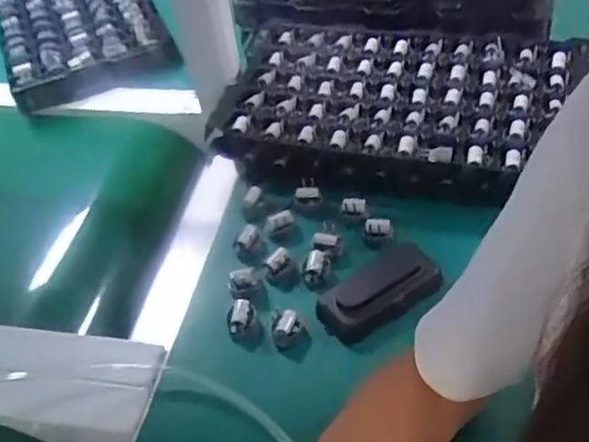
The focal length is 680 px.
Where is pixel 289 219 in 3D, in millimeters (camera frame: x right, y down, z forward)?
(-4, -1, 632)

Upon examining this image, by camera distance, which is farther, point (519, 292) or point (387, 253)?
point (387, 253)

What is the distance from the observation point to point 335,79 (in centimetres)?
71.7

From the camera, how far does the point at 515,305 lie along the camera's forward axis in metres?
0.364

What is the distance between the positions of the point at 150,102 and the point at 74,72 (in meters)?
0.093

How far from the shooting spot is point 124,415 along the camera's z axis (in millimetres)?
525

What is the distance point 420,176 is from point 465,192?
0.147 ft

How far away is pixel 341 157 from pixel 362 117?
59 millimetres

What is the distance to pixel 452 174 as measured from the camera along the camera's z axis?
2.034 ft

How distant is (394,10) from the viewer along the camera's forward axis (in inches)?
30.57

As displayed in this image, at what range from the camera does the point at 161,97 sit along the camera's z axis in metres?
0.857

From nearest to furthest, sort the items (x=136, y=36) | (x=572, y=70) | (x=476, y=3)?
(x=572, y=70), (x=476, y=3), (x=136, y=36)

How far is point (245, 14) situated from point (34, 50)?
0.893 ft

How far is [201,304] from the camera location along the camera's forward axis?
1.956 feet

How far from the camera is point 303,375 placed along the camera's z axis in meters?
0.535

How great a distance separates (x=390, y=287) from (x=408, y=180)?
13.5 centimetres

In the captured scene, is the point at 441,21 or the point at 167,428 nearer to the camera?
the point at 167,428

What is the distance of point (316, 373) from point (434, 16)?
17.59 inches

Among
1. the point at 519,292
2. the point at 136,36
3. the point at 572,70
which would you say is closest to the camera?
the point at 519,292

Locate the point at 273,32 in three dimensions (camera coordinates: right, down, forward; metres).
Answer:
(-0.023, -0.215, 0.780)

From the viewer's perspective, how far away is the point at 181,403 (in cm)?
52.7

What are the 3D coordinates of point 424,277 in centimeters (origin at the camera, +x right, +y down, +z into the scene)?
(11.0, 4.8, 56.5)
